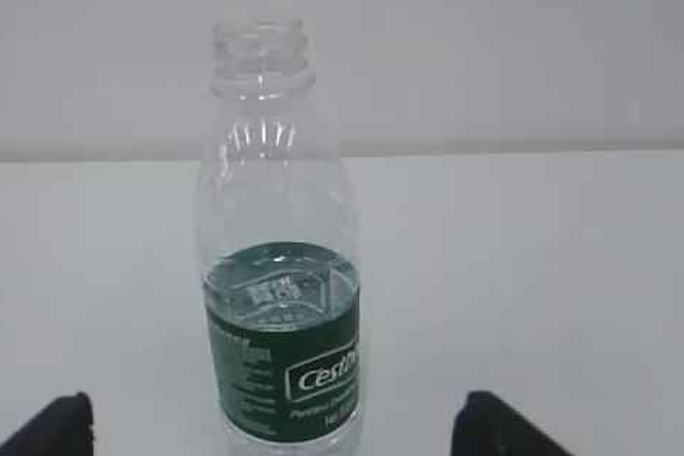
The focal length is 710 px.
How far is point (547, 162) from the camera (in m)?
0.49
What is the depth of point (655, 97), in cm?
47.8
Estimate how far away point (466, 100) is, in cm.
49.5
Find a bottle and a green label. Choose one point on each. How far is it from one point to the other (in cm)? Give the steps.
Bottle: at (277, 231), depth ≈ 23.5 cm
Green label: at (287, 383), depth ≈ 25.2 cm
Offset in the image plane ≈ 5.3 cm
Depth offset = 25.2 - 23.5 = 1.7 cm
Distance = √(offset in the image plane² + depth offset²) = √(5.3² + 1.7²) = 5.6 cm
